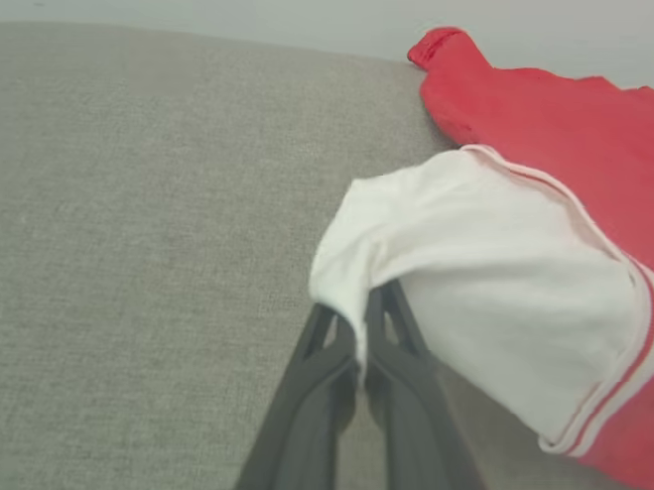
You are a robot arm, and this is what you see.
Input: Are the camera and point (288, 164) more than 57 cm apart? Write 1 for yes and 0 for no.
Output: 0
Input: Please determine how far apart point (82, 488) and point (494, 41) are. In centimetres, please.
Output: About 62.1 cm.
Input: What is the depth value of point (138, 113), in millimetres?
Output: About 322 mm.
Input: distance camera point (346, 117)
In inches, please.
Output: About 13.2 in.
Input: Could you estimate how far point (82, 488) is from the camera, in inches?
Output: About 6.7 in.
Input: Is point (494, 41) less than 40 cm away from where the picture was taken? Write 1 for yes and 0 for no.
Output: 0
